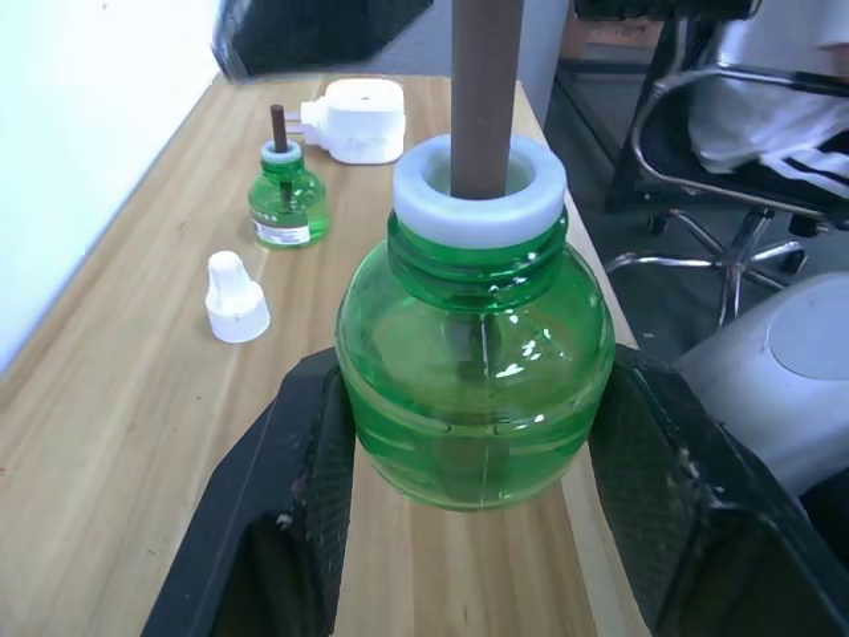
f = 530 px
**Which is closest to the camera between the green liquid bottle and the white cap? Return JSON.**
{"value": "green liquid bottle"}

**narrower than 0.5 in, the white cap? Return JSON.**
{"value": false}

